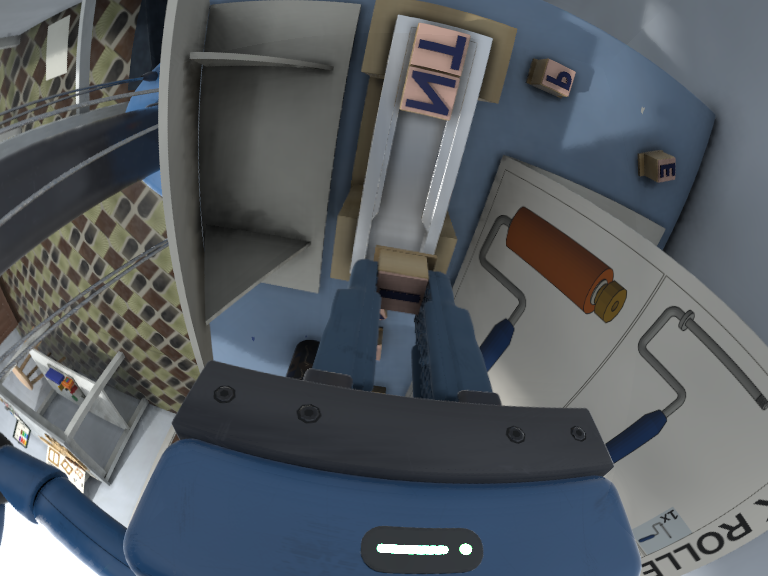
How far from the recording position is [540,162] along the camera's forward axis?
0.22 meters

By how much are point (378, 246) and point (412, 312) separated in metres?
0.04

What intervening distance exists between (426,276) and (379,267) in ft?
0.07

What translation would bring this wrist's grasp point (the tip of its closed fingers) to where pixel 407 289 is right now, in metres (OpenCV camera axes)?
(0.004, -0.001, -0.015)

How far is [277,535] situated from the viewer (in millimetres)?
36

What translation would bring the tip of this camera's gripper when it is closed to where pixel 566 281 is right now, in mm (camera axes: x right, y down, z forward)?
(107, -6, 27)

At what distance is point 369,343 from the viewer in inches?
3.78

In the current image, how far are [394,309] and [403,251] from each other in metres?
0.03

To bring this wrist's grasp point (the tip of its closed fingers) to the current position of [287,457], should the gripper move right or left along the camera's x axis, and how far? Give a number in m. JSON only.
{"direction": "left", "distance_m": 0.023}

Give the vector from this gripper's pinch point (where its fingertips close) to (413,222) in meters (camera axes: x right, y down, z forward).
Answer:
(0.010, -0.038, 0.022)

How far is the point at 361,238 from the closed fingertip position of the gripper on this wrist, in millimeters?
39

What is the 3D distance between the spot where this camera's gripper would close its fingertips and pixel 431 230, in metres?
0.04

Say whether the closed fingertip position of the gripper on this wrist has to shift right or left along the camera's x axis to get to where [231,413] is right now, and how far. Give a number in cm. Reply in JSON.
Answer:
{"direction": "left", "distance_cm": 3.5}

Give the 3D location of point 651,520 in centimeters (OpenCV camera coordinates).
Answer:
(16.7, 14.5, 11.5)

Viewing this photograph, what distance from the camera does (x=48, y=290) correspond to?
1.36m

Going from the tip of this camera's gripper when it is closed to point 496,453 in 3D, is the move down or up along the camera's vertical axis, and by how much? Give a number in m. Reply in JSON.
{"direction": "down", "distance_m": 0.031}

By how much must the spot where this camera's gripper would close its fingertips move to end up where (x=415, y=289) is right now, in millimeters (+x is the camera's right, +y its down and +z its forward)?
(7, -1, -15)

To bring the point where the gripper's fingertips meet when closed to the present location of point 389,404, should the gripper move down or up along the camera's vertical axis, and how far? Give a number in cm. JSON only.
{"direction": "down", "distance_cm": 2.2}

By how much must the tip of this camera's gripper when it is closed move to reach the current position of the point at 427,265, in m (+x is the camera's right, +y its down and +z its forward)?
(0.013, -0.012, -0.007)

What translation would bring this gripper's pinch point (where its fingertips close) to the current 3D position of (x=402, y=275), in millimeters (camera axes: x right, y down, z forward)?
(1, -7, -18)
